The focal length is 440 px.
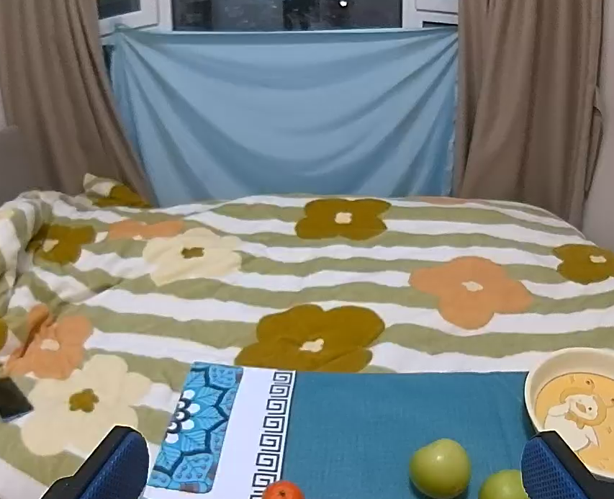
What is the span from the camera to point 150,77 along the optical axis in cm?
155.1

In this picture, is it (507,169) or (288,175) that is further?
(288,175)

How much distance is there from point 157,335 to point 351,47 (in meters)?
1.200

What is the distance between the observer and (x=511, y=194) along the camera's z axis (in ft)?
5.108

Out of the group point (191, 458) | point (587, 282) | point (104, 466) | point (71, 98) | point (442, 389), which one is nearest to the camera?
point (104, 466)

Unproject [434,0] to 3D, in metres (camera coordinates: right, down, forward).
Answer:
(0.445, -0.935, 1.405)

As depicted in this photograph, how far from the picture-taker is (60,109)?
58.96 inches

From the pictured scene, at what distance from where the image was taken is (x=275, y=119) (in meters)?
1.631

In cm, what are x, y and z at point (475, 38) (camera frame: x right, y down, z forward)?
(55.9, -74.6, 133.2)

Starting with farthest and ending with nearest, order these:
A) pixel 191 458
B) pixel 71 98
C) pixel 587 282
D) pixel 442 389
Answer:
pixel 71 98 → pixel 587 282 → pixel 442 389 → pixel 191 458

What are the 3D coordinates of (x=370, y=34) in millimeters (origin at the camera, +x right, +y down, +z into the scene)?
(217, -792, 1481)

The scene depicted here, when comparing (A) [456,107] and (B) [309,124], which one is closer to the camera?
(A) [456,107]

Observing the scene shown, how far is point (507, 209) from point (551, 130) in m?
0.414

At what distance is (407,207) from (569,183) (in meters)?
0.702

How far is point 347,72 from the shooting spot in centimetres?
154.9

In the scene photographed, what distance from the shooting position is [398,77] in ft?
5.067

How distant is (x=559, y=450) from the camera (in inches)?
3.52

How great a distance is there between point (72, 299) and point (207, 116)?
90.4cm

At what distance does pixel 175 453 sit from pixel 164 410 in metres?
0.326

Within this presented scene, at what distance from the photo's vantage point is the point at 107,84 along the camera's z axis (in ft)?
4.885

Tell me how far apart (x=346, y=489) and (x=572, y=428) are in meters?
0.255

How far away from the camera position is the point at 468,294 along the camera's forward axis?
3.155 feet
